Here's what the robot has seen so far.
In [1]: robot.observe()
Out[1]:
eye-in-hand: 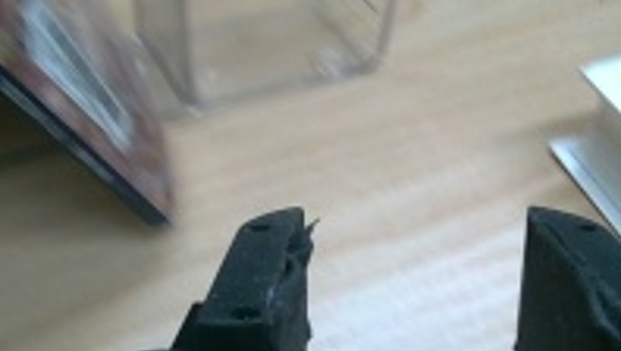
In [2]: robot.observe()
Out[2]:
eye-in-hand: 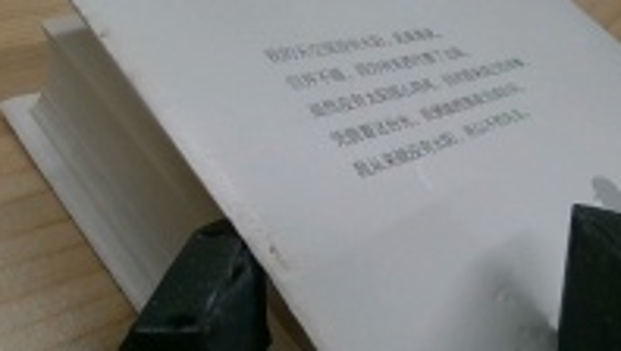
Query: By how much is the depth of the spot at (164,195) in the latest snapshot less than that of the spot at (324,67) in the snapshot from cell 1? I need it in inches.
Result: 6.0
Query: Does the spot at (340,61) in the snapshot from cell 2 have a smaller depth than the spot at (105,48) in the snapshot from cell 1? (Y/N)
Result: Y
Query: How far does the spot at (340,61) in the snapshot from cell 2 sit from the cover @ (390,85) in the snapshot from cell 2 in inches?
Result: 0.4
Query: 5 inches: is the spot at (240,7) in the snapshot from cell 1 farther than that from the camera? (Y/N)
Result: Y
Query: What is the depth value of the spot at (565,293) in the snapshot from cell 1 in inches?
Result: 3.4
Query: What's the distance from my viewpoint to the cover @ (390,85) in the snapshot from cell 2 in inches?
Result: 5.1
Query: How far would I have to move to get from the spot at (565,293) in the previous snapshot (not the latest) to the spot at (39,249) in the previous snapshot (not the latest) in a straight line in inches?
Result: 6.3
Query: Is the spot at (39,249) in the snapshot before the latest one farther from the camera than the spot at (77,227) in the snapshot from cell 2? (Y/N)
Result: Y
